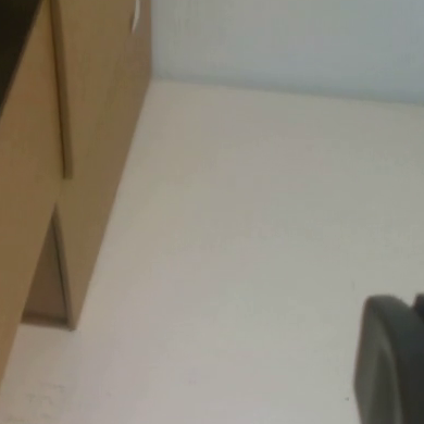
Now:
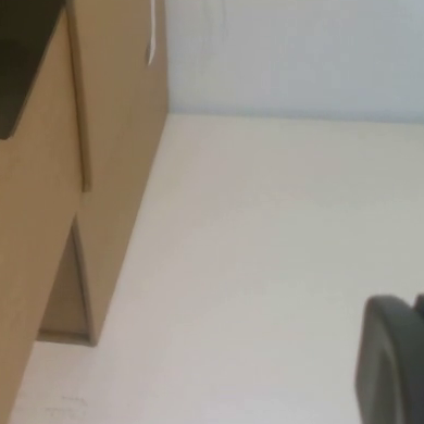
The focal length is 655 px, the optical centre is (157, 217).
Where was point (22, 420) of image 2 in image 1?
[1, 406]
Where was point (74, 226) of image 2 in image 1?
[54, 215]
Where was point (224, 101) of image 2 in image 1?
[207, 71]
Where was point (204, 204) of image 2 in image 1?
[186, 181]
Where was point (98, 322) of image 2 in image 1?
[77, 305]
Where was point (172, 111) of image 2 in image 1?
[155, 77]
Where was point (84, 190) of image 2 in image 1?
[64, 177]
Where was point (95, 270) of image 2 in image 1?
[75, 255]
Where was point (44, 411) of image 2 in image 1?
[23, 397]
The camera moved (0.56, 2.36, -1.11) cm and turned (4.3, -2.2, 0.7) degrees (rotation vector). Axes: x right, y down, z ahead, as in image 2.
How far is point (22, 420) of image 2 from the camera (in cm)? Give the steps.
In image 1: (1, 406)
Lens distortion: small
Corrected for the turn = (1, 406) rotated by (-4.3, 2.2, -0.7) degrees = (26, 460)
Disparity in y = 460 - 420 = 40 px
Pixels from centre = 460 - 217 = 243 px
Depth = (focal length · move down - pixels from centre · move ahead) / disparity = (655 · 2.36 - 243 · (-1.11)) / 40 = (1545.8 - (-269.73)) / 40 = 1815.53 / 40 = 45.4 cm
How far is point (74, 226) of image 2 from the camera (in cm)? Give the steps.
In image 1: (54, 215)
Lens distortion: small
Corrected for the turn = (54, 215) rotated by (-4.3, 2.2, -0.7) degrees = (80, 265)
Disparity in y = 265 - 226 = 39 px
Pixels from centre = 265 - 217 = 48 px
Depth = (focal length · move down - pixels from centre · move ahead) / disparity = (655 · 2.36 - 48 · (-1.11)) / 39 = (1545.8 - (-53.28)) / 39 = 1599.08 / 39 = 41.0 cm
